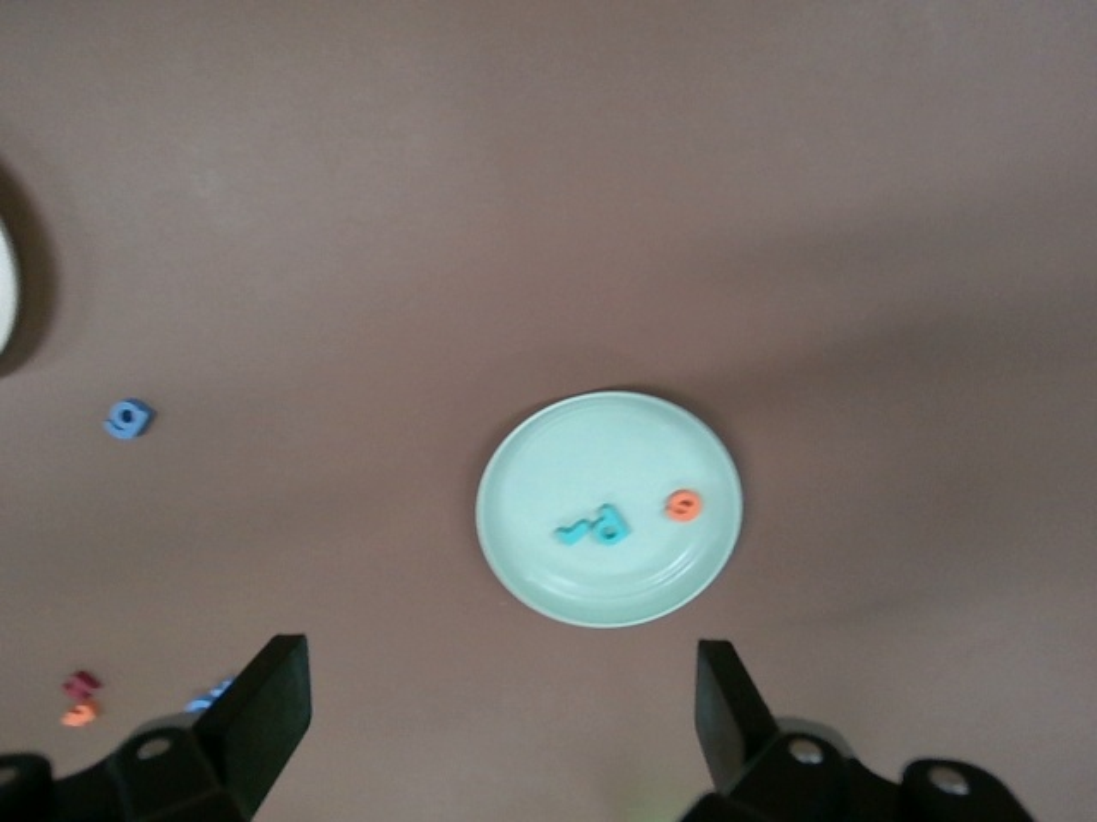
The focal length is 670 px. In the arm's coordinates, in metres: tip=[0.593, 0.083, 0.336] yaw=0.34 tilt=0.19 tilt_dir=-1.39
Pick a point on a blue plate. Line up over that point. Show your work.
Blue plate: at (580, 538)
Where the gripper would land: (547, 357)
Offset right in the picture ≈ 0.024 m
Offset up in the picture ≈ -0.148 m
Picture right, in the arm's axes = (cos(yaw), sin(yaw)) = (cos(0.34), sin(0.34)) = (0.943, 0.333)
Picture up, in the arm's axes = (-sin(yaw), cos(yaw)) = (-0.333, 0.943)
Move = offset right × picture right + offset up × picture up = 0.024 × (0.943, 0.333) + (-0.148) × (-0.333, 0.943) = (0.072, -0.132) m
Goal = tip + move = (0.593, 0.083) + (0.072, -0.132) = (0.665, -0.049) m
Distance to move = √(0.072² + (-0.132)²) = 0.150 m
Lined up before moving (within 0.02 m)? 0.150 ≥ 0.02, so no
